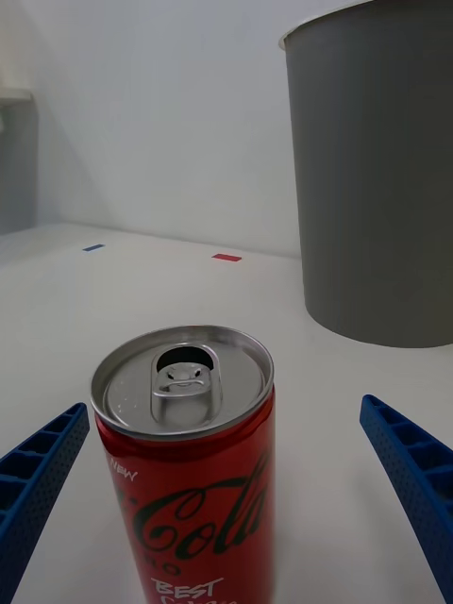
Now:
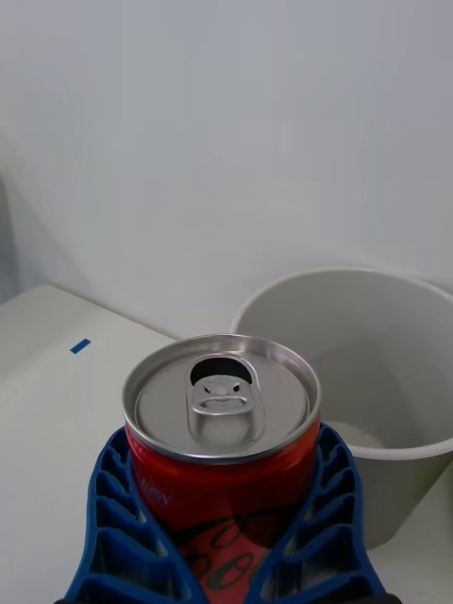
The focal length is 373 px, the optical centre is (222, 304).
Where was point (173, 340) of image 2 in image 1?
[193, 243]
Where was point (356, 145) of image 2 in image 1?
out of view
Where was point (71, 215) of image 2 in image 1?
[102, 121]
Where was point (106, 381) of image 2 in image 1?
[119, 263]
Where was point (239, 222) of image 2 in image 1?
[277, 56]
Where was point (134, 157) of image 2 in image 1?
[176, 20]
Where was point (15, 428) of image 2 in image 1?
[15, 288]
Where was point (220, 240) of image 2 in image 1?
[256, 88]
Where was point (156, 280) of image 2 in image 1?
[182, 171]
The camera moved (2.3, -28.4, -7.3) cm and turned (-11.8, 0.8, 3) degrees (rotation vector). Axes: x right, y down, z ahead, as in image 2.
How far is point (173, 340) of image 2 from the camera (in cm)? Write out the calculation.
In image 1: (193, 243)
Lens distortion: small
Without the rotation = (193, 243) rotated by (11.8, -0.8, -3) degrees = (180, 162)
Shift in y = 162 − 340 = -178 px
Pixels from centre = 162 − 304 = -142 px
Depth = (focal length × move down − pixels from centre × move ahead) ÷ shift = (373 × (-28.4) − (-142) × (-7.3)) ÷ (-178) = (-10593.2 − 1036.6) ÷ (-178) = -11629.8 ÷ (-178) = 65.3 cm
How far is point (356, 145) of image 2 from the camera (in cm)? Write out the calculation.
In image 1: out of view, so can't triangulate
Estimated depth ≈ 32.0 cm
